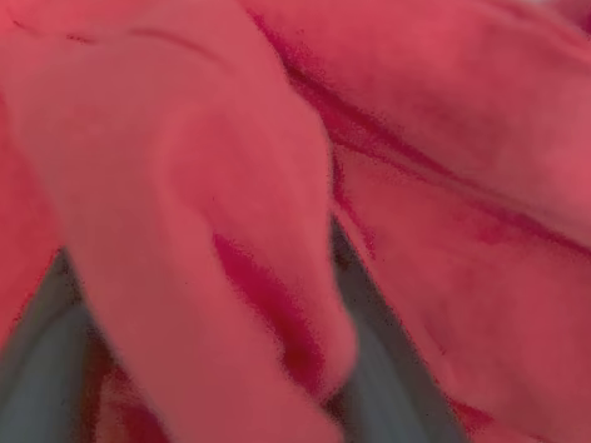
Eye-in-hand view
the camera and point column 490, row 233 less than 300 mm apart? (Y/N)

Y

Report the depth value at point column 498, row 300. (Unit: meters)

Roughly 0.130 m from the viewpoint.

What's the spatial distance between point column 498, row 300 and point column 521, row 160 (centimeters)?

Around 4.3 cm.

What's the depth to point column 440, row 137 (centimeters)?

9.8 cm.

